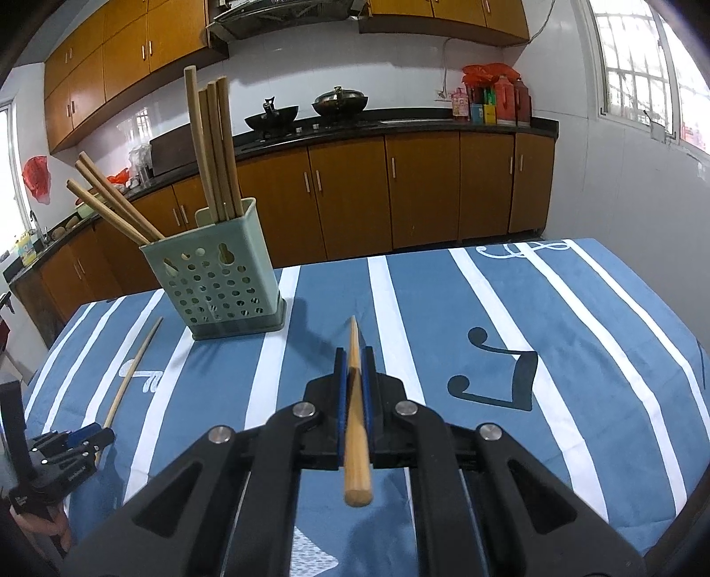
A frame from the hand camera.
Input: Say the depth of the holder at pixel (x=214, y=284). Use cm.
Output: about 26.3 cm
Input: Tell me the distance between the camera and the spot at pixel (x=221, y=334). Use cm.
Output: about 30.6 cm
Input: Which sits closer to the camera, the spot at pixel (x=152, y=156) or the spot at pixel (x=143, y=391), in this frame?
Output: the spot at pixel (x=143, y=391)
Input: The spot at pixel (x=458, y=397) vs the spot at pixel (x=439, y=192): is the first one farther from the camera? Answer yes or no.
Output: no
